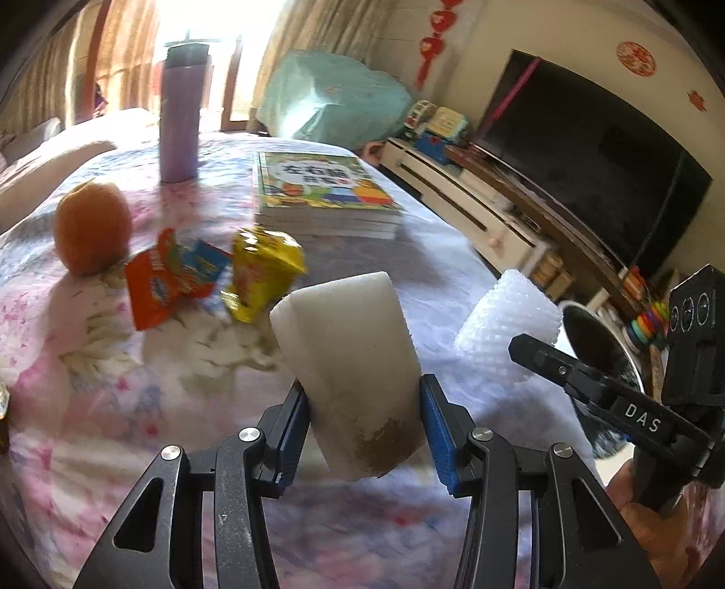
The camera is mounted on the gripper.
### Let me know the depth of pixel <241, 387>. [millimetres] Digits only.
139

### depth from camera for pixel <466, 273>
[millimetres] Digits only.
284

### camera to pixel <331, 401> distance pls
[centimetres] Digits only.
10.0

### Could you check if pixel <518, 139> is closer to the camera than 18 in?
no

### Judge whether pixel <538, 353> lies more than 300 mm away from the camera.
no

